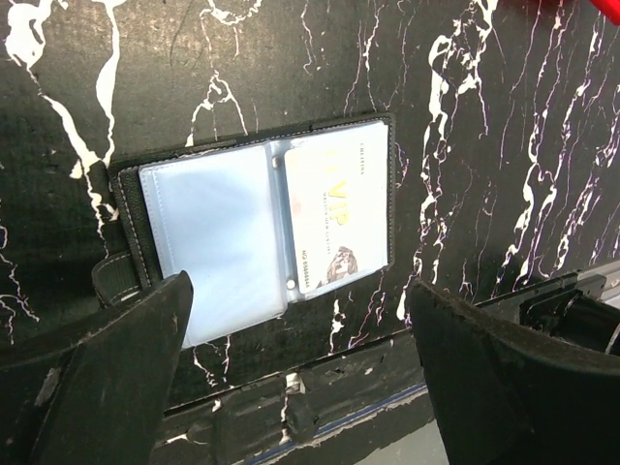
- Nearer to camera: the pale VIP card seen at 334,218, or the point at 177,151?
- The point at 177,151, by the look of it.
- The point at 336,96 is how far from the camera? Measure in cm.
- The depth is 20.8 cm.
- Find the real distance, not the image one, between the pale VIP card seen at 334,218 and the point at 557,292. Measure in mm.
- approx 368 mm
